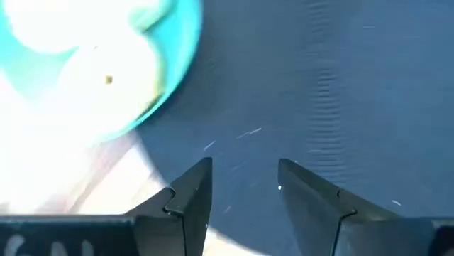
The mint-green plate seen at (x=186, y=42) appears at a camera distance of 20.7cm.
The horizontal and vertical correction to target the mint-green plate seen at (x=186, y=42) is 4.9cm to the left and 5.9cm up.
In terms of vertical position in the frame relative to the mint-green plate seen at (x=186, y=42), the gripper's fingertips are further down.
